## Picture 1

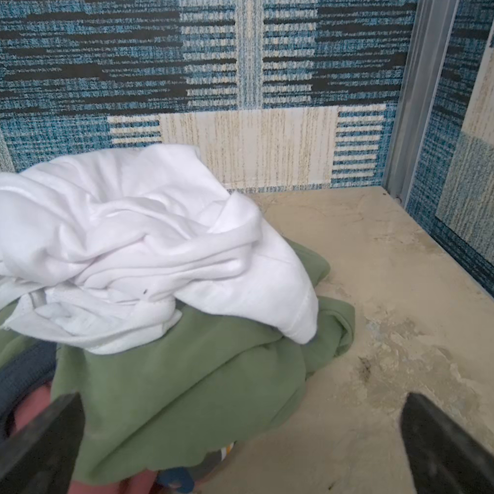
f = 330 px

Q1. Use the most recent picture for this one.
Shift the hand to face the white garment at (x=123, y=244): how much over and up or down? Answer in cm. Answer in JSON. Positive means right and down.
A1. {"right_cm": -6.1, "down_cm": -0.2}

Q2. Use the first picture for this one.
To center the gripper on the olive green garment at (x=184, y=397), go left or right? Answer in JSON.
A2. {"estimate": "left"}

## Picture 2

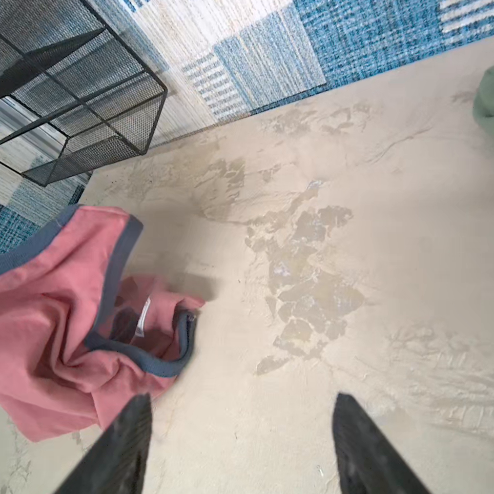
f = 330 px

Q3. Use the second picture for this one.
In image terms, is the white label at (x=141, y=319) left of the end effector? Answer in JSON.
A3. {"estimate": true}

